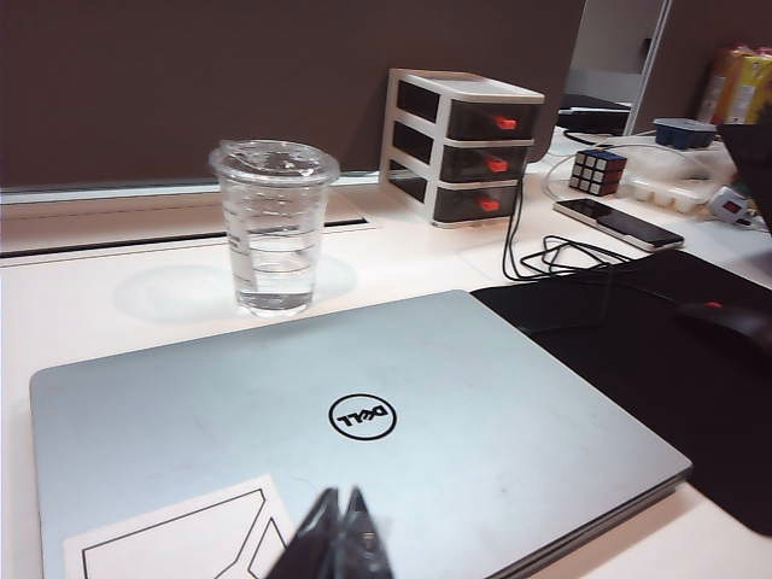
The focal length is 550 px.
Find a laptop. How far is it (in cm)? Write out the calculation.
Location: (362, 421)
Edges: (36, 458), (642, 425)
Span in pixels = √((642 − 36)² + (458 − 425)²) = 607 px
True span ≈ 33.9 cm
Distance from the camera = focal length × true span ÷ span in pixels = 550 × 33.9 ÷ 607 = 30.7 cm
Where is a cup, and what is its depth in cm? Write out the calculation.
Location: (275, 228)
Edges: (274, 140), (274, 313)
Span in pixels = 313 − 140 = 173 px
True span ≈ 13.6 cm
Distance from the camera = focal length × true span ÷ span in pixels = 550 × 13.6 ÷ 173 = 43.2 cm
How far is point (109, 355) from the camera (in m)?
0.375
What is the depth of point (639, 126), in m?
1.004
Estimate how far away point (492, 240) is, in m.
0.650
